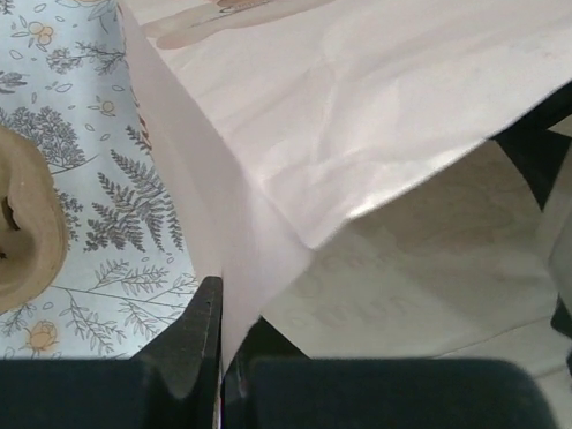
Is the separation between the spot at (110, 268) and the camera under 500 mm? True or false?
True

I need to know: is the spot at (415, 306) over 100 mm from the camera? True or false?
True

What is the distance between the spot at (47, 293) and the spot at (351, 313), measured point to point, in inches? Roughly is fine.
I'd say 8 in.

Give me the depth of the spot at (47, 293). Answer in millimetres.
Looks like 316 mm.

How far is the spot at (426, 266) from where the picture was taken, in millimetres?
Around 261 mm.

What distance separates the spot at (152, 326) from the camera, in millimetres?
I'd say 331 mm.

